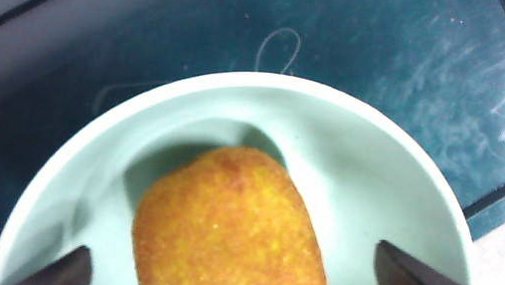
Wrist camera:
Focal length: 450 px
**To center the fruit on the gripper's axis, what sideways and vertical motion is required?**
Left 0.2 cm, down 0.1 cm

